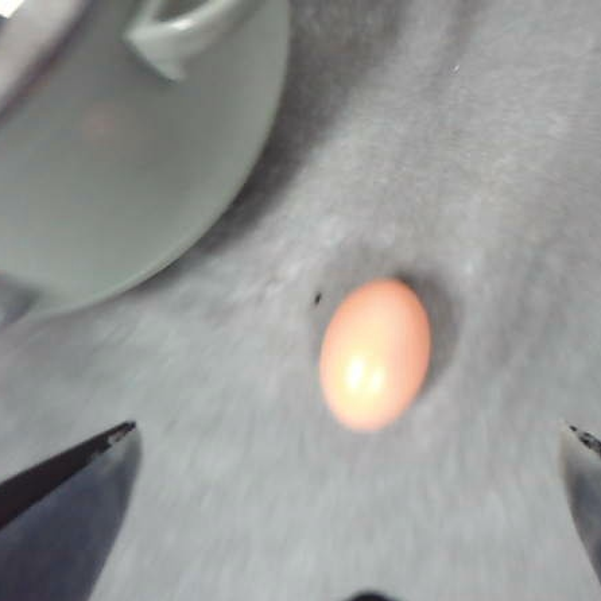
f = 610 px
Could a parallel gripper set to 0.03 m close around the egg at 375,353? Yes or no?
no
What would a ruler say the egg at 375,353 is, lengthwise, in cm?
6.1 cm or so.
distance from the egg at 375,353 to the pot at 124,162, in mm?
That's roughly 110 mm.
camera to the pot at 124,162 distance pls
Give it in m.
0.204 m.
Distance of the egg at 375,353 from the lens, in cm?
23.0 cm.
